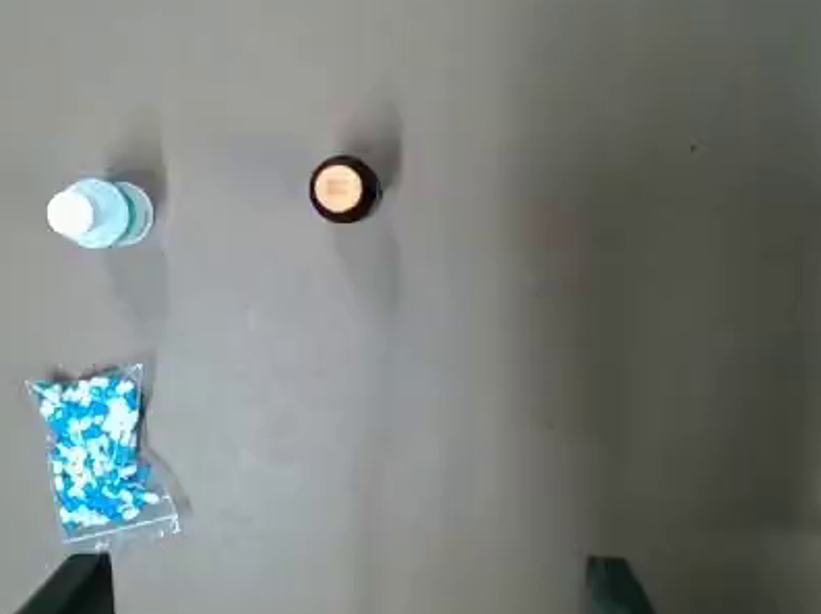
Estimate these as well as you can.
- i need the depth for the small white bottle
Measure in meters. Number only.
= 0.514
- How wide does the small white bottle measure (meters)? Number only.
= 0.044
